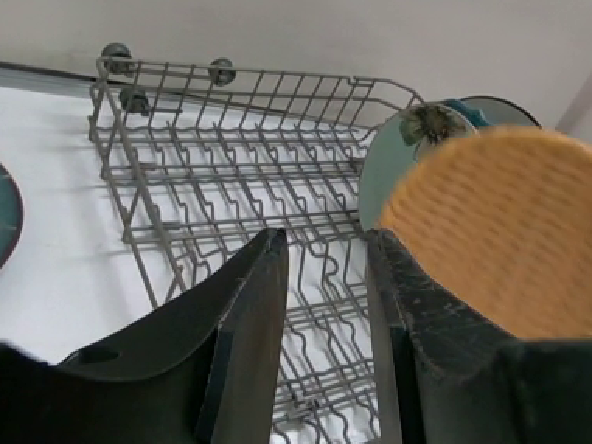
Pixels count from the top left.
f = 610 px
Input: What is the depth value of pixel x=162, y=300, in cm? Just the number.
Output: 55.6
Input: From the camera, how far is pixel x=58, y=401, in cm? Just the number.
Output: 4.4
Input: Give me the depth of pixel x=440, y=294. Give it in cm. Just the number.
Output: 9.9
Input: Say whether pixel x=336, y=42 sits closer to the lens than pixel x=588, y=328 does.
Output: nope
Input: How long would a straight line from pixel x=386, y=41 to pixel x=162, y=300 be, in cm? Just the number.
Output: 46.9
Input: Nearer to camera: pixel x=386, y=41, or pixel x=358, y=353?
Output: pixel x=358, y=353
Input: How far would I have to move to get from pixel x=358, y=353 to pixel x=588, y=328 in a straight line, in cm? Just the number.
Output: 26.8
